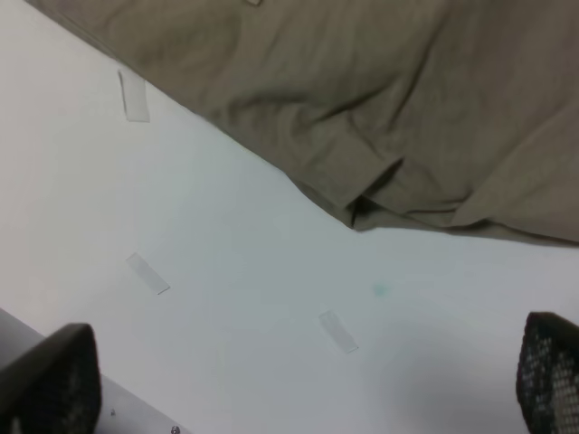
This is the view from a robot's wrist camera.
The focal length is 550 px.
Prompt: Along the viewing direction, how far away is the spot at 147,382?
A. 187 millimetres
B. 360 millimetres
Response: B. 360 millimetres

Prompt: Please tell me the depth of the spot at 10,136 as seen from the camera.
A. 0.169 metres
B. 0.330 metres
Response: B. 0.330 metres

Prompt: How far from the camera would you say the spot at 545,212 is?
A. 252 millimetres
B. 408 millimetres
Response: A. 252 millimetres

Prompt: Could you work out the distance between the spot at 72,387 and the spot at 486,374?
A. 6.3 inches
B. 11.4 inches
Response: B. 11.4 inches

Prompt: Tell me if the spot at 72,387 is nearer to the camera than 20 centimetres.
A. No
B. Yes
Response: B. Yes

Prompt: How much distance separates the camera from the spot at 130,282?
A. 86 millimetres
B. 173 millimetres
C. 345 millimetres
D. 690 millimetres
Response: C. 345 millimetres

